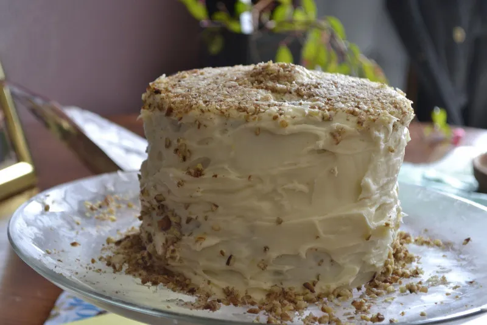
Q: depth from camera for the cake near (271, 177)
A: around 50.7 cm
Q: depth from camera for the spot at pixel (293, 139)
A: around 50.5 cm
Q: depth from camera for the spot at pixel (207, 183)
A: around 51.6 cm
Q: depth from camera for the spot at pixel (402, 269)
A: around 55.3 cm
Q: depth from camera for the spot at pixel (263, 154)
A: around 50.6 cm
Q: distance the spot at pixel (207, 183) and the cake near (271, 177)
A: around 4.2 cm
